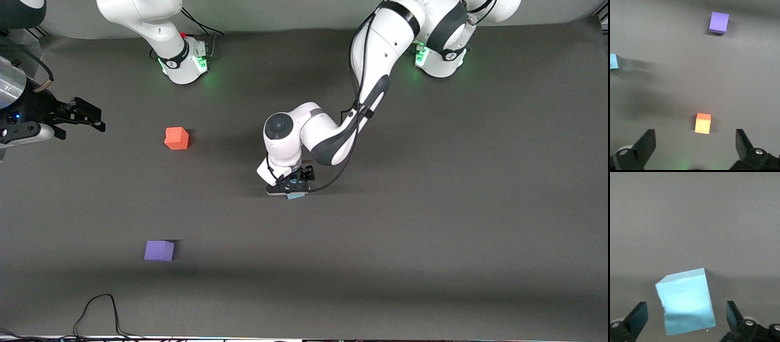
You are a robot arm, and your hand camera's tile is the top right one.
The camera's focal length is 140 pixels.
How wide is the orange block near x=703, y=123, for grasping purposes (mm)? 62 millimeters.
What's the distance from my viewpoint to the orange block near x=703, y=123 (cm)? 57.5 centimeters.
